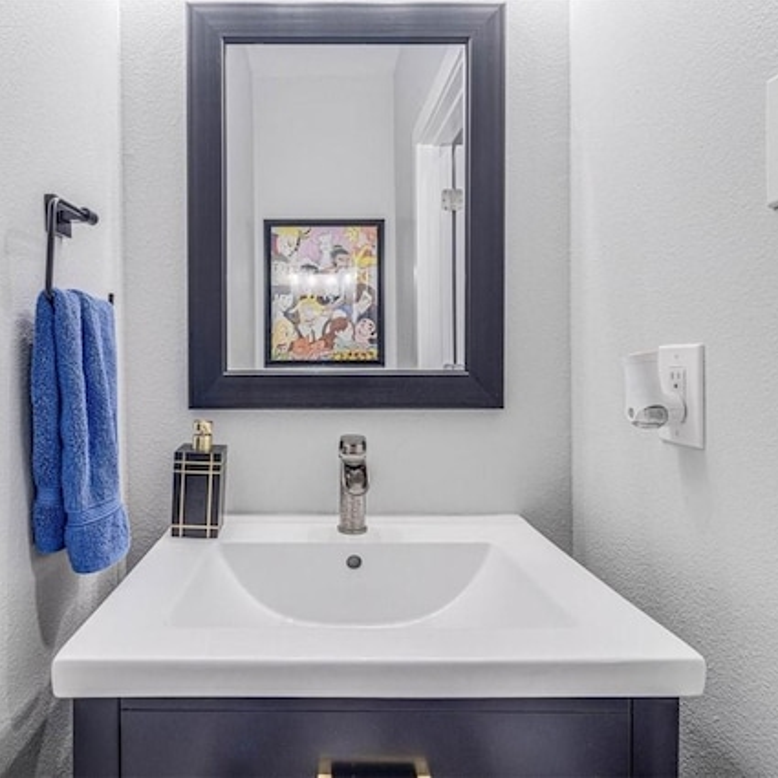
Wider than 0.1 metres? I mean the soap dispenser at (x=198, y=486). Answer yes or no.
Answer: No
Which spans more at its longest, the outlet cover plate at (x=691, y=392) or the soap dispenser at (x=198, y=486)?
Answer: soap dispenser
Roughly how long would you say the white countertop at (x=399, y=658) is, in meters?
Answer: 0.562
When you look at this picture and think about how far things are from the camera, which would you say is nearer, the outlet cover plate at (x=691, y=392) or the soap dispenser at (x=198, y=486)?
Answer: outlet cover plate
